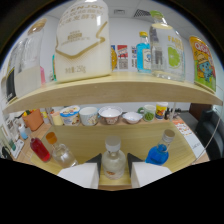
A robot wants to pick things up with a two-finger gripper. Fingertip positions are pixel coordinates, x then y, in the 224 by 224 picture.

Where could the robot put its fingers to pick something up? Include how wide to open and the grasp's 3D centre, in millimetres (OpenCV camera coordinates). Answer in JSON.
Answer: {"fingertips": [[100, 155], [128, 153]], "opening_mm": 40, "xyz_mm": [3, 60, 113]}

